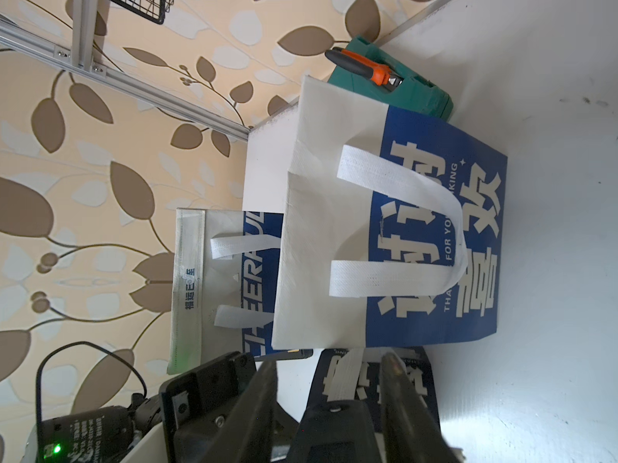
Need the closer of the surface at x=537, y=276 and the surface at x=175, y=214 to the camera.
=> surface at x=537, y=276
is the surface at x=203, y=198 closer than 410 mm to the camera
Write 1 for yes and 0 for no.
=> 0
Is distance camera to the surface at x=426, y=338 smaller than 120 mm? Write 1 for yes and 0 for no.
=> 0
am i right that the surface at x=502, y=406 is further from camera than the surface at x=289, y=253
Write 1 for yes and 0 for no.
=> 1
